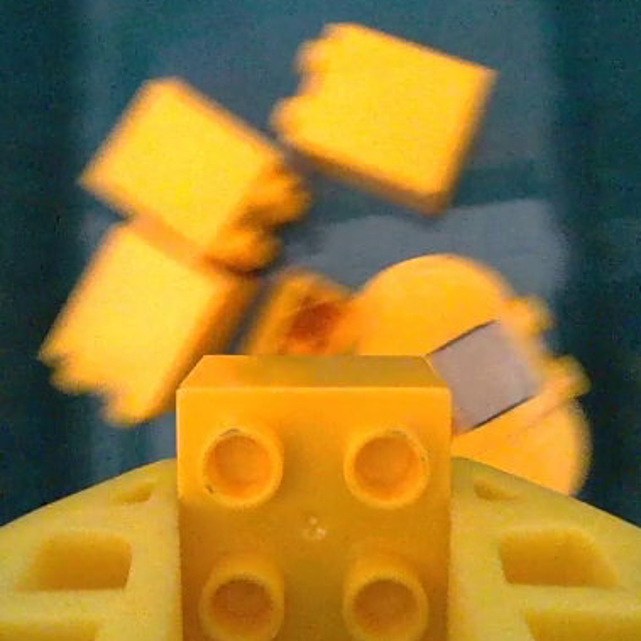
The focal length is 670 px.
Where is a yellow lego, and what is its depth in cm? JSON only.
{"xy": [315, 491], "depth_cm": 6.6}
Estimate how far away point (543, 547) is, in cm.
6.7
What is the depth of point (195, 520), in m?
0.066
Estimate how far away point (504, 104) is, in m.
0.180
